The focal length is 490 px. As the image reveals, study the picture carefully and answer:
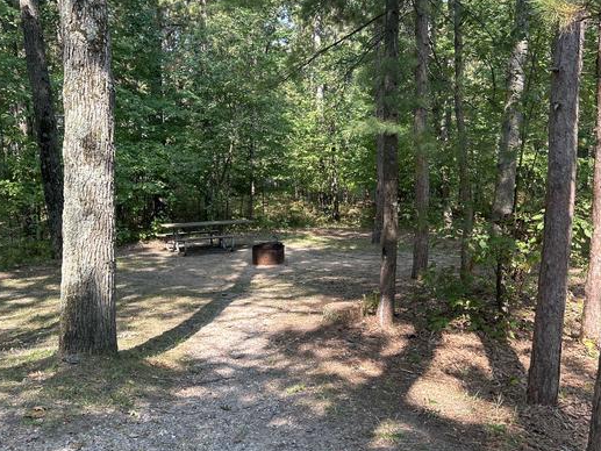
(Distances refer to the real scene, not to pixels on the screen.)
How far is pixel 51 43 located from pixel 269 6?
11.5 meters

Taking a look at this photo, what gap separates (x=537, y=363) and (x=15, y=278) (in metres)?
9.53

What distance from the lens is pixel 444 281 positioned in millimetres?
6790

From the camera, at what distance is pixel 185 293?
8.59 m

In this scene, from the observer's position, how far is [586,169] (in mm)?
6760

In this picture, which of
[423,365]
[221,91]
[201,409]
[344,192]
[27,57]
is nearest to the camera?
[201,409]

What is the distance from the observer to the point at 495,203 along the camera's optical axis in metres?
6.94

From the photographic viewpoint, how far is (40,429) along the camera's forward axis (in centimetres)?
353

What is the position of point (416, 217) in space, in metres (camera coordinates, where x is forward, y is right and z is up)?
(7.88, 1.87, 0.12)

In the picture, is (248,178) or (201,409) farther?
(248,178)

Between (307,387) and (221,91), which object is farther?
(221,91)

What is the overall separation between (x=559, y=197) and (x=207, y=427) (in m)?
3.48

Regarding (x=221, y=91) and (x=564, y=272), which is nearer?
(x=564, y=272)

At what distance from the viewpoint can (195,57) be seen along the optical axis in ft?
49.4

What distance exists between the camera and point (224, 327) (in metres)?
6.69

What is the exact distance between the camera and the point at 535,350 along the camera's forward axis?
14.7 feet

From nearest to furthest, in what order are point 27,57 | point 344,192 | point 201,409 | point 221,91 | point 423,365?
1. point 201,409
2. point 423,365
3. point 27,57
4. point 221,91
5. point 344,192

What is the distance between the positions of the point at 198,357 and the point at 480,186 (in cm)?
443

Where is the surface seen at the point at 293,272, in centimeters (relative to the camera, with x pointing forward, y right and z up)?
(1034, -15, -100)

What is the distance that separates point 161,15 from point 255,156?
579 cm

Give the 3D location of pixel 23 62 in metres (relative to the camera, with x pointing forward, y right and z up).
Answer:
(11.77, -6.62, 3.91)

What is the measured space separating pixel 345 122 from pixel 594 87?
1160 centimetres

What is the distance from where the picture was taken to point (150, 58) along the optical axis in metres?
15.0
